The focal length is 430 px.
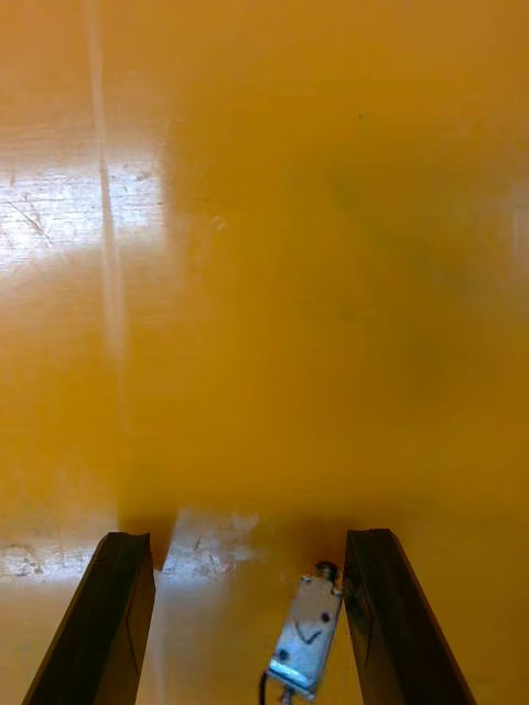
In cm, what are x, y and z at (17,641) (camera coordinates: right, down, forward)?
(-6.1, 7.8, 11.1)

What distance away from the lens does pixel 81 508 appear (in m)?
0.103

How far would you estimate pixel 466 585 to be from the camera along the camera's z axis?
0.111 m

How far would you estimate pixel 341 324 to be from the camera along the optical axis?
9.5cm

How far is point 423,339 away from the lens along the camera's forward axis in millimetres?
97

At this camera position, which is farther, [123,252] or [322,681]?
[322,681]

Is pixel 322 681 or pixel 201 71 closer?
pixel 201 71

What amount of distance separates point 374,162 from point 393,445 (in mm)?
63

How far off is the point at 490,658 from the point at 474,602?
0.019 m

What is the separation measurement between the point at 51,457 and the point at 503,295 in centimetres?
10.9

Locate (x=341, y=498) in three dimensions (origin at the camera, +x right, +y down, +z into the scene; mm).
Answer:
(21, 38, 105)

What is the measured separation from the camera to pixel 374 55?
8.4cm

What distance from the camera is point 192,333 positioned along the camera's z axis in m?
0.095

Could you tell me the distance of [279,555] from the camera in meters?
0.108

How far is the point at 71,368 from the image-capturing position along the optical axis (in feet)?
0.315

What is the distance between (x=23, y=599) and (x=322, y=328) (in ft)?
0.332

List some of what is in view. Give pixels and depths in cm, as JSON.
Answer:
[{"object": "bin", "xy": [276, 275], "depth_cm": 9.3}]
